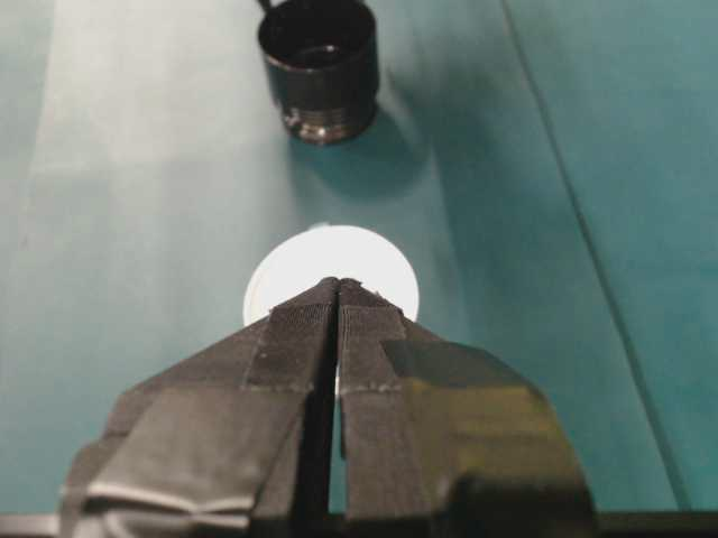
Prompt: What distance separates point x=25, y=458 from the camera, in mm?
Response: 359

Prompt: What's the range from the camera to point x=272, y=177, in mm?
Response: 446

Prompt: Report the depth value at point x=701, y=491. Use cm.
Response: 32.8

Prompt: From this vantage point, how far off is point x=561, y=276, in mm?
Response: 394

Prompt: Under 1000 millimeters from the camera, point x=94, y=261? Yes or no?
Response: yes

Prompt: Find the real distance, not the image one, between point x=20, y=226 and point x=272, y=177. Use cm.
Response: 16.2

